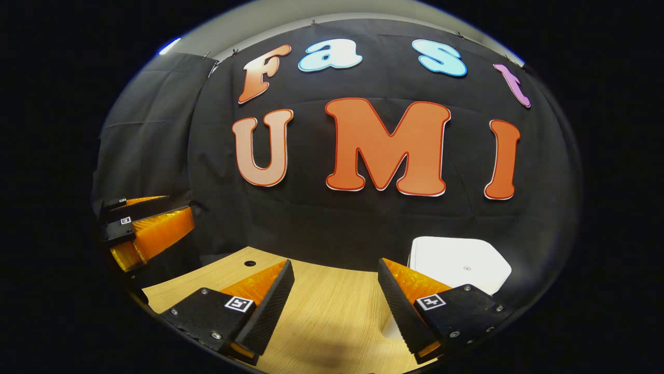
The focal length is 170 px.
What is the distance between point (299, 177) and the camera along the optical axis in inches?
20.49

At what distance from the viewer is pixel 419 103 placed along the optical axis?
0.341m

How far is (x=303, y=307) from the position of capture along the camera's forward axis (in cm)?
39.3

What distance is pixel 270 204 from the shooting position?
23.86 inches

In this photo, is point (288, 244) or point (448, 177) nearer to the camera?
point (448, 177)

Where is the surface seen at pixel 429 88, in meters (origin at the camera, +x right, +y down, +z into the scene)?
(0.268, -0.329, 0.319)

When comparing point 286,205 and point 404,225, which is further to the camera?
point 286,205

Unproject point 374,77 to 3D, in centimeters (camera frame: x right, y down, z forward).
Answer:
(11.8, -37.2, 35.7)

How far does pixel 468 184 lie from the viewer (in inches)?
14.37

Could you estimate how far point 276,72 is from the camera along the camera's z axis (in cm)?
43.2

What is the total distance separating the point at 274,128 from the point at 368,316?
2.317ft

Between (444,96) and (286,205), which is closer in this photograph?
(444,96)

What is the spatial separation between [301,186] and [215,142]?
0.468 metres

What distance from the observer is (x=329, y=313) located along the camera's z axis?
0.369 m

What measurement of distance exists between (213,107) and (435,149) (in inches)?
34.05

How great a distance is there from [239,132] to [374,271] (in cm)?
80.7

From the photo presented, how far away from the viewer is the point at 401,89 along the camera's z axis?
0.346 meters
